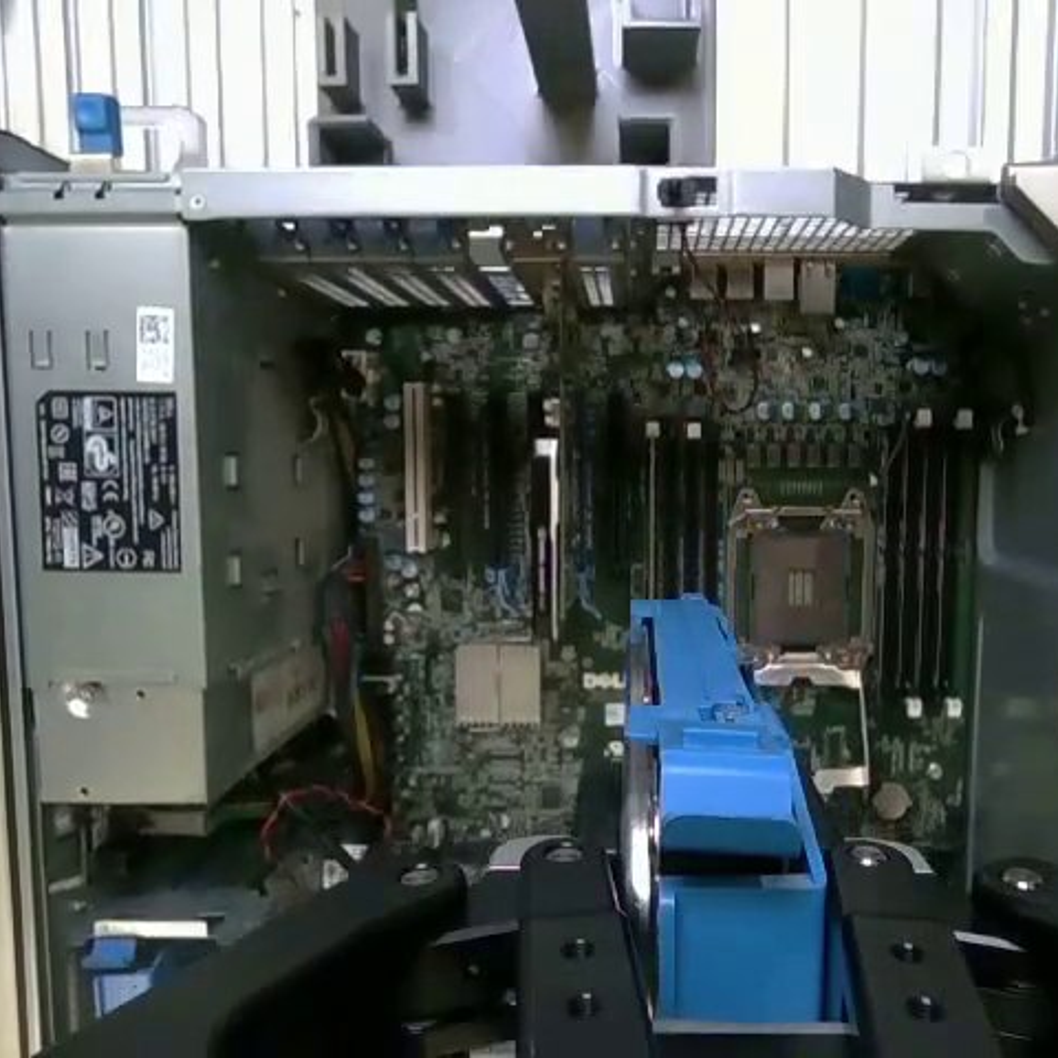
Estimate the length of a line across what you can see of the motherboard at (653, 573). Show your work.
Actual size ≈ 31.2 cm
Edge pixels: (369, 587), (970, 558)
Size in pixels = sqrt((970 - 369)^2 + (587 - 558)^2) = 602 px
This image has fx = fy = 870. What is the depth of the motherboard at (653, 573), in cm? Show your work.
Depth = focal length * actual size / size in pixels = 870 * 31.2 / 602 = 45.1 cm
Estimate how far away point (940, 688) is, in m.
0.45
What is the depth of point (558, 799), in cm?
46.4
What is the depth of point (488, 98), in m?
0.45
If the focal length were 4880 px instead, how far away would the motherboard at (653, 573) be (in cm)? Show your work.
Depth = focal length * actual size / size in pixels = 4880 * 31.2 / 602 = 252.9 cm
